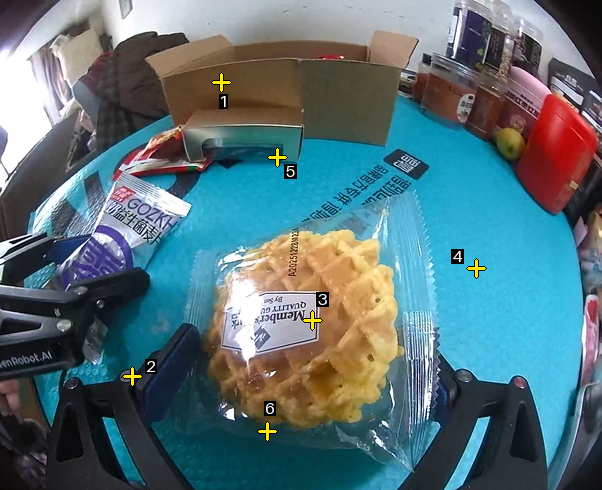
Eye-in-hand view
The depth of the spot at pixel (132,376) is 0.061 m.
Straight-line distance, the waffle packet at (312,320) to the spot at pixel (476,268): 0.133 m.
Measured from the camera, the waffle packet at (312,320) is 0.083 m away.
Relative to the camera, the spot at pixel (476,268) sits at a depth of 0.130 m.
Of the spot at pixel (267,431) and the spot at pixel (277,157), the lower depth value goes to the spot at pixel (267,431).
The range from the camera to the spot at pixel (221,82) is 0.159 m.
